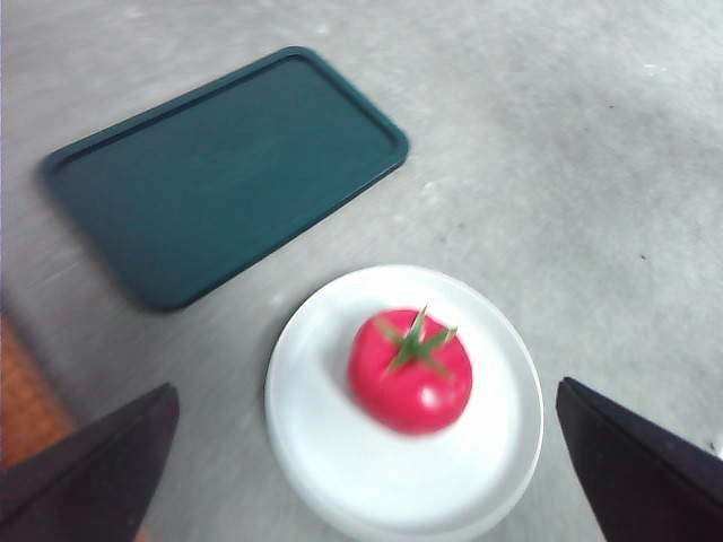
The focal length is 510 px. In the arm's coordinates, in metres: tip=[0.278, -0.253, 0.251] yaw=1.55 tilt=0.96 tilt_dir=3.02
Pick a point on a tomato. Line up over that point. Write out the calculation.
Tomato: pixel (410, 369)
Spot straight below the gripper: (322, 529)
Error right in the picture ≈ 0.043 m
Error up in the picture ≈ 0.075 m
Picture right, in the arm's axes = (cos(yaw), sin(yaw)) = (cos(1.55), sin(1.55)) = (0.021, 1.000)
Picture up, in the arm's axes = (-sin(yaw), cos(yaw)) = (-1.000, 0.021)
Move = error right × picture right + error up × picture up = 0.043 × (0.021, 1.000) + 0.075 × (-1.000, 0.021) = (-0.074, 0.045) m
Target = tip + move = (0.278, -0.253) + (-0.074, 0.045) = (0.204, -0.208) m
Length of the move = √((-0.074)² + 0.045²) = 0.087 m
Lined up before moving (within 0.02 m)? 0.087 ≥ 0.02, so no
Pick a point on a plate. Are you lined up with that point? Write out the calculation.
Plate: pixel (382, 484)
Spot straight below the gripper: (322, 529)
Error right in the picture ≈ 0.036 m
Error up in the picture ≈ 0.026 m
Picture right, in the arm's axes = (cos(yaw), sin(yaw)) = (cos(1.55), sin(1.55)) = (0.021, 1.000)
Picture up, in the arm's axes = (-sin(yaw), cos(yaw)) = (-1.000, 0.021)
Move = error right × picture right + error up × picture up = 0.036 × (0.021, 1.000) + 0.026 × (-1.000, 0.021) = (-0.025, 0.037) m
Target = tip + move = (0.278, -0.253) + (-0.025, 0.037) = (0.253, -0.216) m
Length of the move = √((-0.025)² + 0.037²) = 0.045 m
Lined up (within 0.02 m)? 0.045 ≥ 0.02, so no
